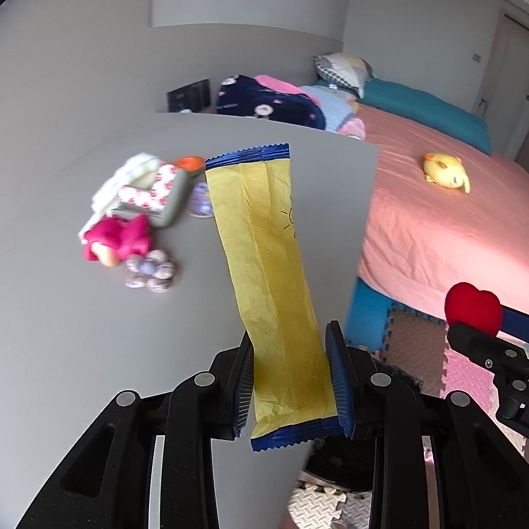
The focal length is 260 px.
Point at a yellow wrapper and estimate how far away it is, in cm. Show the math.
Pixel: (268, 255)
Opposite edges: (237, 302), (308, 290)
Size in the image = √((308 - 237)² + (302 - 290)²) = 72 px
Real size ≈ 3.0 cm
Depth = focal length · real size / size in the image = 260 · 3.0 / 72 = 10.8 cm
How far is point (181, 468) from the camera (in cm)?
4.0
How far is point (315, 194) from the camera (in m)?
0.28
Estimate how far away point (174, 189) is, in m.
0.20
